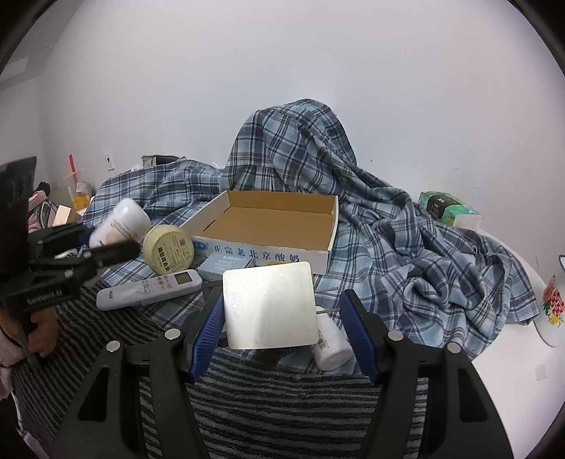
### I'd like the distance from the camera to pixel (440, 100). No need to be exact.
34 centimeters

### Compute the depth of the open cardboard box seen at (275, 226) in camera coordinates. No need to be exact.
40 centimeters

### How much greater is the camera distance to the small white bottle seen at (330, 340) than to the striped cloth seen at (282, 399)? No need to be exact.
4 centimeters

### Taking depth into account, what's the distance between the striped cloth seen at (282, 399) and the open cardboard box seen at (275, 226)? No need to be exact.
31 centimeters

